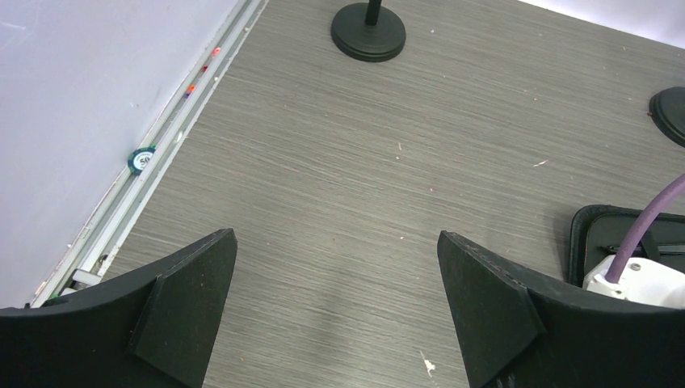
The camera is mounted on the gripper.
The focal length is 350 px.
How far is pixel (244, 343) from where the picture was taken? Approx. 31.8 cm.
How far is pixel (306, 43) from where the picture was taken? Approx. 48.8 cm.
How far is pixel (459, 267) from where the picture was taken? Approx. 12.3 cm.
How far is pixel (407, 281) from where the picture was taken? Approx. 36.0 cm.
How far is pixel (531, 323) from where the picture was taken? Approx. 7.6 cm.
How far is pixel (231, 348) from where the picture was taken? Approx. 31.5 cm.
